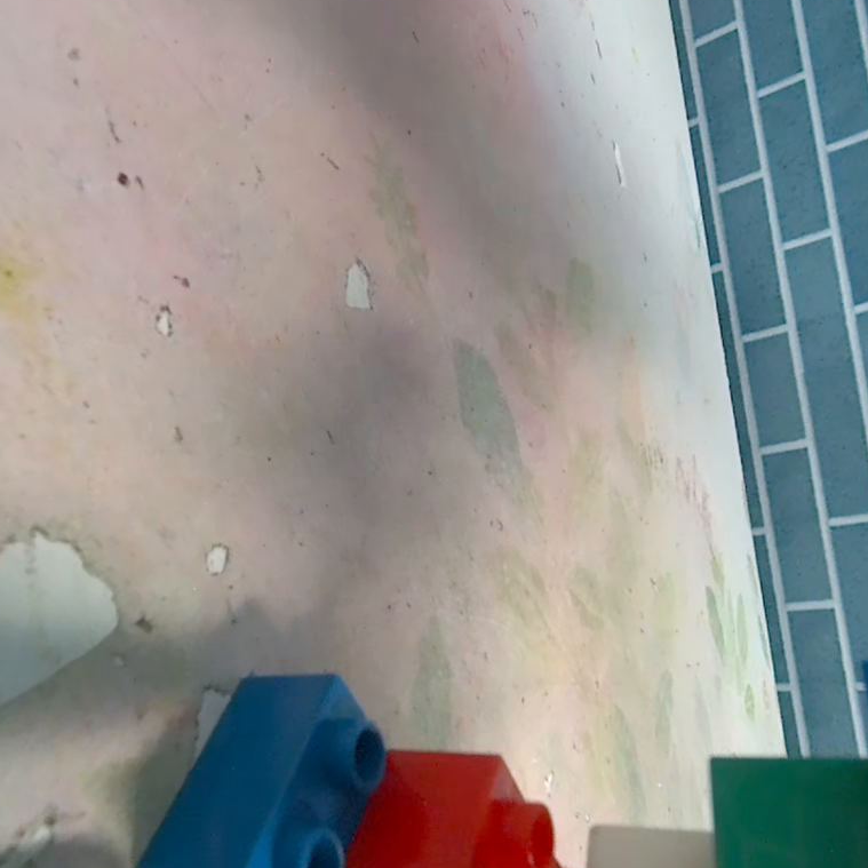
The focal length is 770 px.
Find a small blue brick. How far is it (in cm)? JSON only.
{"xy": [243, 862], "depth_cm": 9.3}
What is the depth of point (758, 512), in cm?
65.4
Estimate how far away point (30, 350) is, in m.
0.097
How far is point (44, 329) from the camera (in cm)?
9.9
